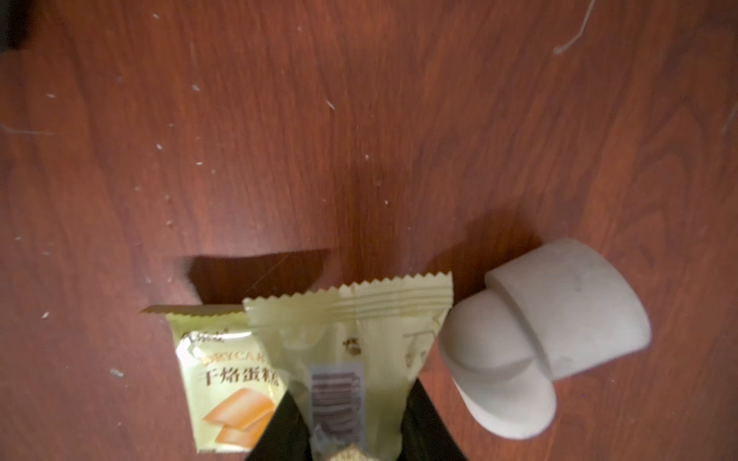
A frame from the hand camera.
Prompt: whats closer to the camera the point at 663,385 or the white pipe elbow at 539,348
Response: the white pipe elbow at 539,348

Prompt: Please tell me the depth of the cream packet at 351,344 as seen from the camera.
Response: 60 millimeters

Prompt: Along the viewing direction, how far away is the point at 307,236?
Response: 99 millimeters

Prompt: Please tell me the depth of the point at 167,231 as seen from the camera.
Response: 97 millimeters

Prompt: Estimate the distance from the camera to the point at 597,198.
Response: 99 millimeters

Prompt: Quick check: how far is the cream packet at 351,344 from the point at 597,198?
Response: 107 millimeters

